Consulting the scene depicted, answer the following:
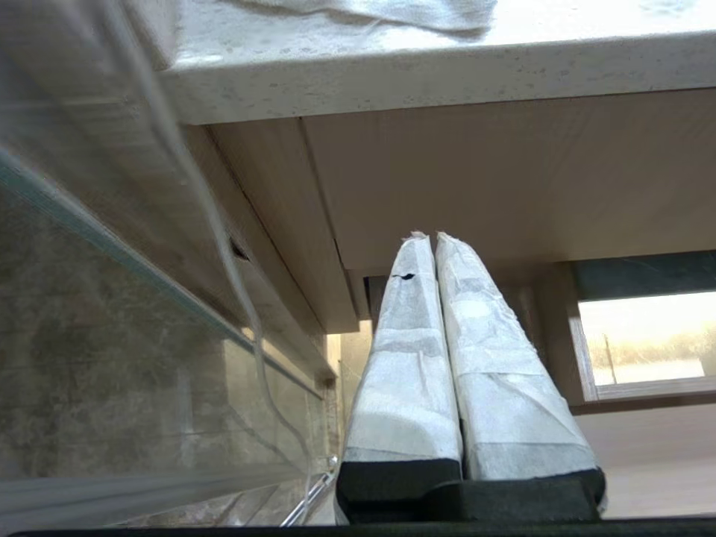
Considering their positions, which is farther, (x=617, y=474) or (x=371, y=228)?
(x=617, y=474)

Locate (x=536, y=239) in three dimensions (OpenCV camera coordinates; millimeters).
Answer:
(189, -31, 504)

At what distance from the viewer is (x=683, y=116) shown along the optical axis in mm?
314

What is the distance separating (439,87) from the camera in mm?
241

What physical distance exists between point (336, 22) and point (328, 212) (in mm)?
209

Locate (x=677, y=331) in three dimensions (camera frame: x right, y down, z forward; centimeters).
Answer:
(51.8, 10.3, 74.5)

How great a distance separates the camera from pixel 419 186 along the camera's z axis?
0.39m

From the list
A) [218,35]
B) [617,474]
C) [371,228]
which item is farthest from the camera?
[617,474]

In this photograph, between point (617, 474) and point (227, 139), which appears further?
point (617, 474)

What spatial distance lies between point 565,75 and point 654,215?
0.30 meters

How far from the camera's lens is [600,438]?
687mm

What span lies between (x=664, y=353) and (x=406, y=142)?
2.121 ft

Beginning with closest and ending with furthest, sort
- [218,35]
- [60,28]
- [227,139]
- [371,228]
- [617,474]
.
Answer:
[60,28] → [218,35] → [227,139] → [371,228] → [617,474]

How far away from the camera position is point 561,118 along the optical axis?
0.31 m

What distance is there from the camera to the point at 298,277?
1.858 ft

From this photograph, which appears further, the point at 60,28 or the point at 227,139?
the point at 227,139

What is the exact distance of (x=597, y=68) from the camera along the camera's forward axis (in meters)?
0.23

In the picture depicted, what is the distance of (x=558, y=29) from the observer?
0.22m

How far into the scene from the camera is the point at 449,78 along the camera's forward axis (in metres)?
0.23

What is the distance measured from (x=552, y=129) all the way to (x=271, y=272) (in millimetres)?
271

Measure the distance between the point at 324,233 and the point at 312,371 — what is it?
433mm

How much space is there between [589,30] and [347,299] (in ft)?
1.60

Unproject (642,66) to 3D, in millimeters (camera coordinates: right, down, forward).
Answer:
(143, -102, 233)
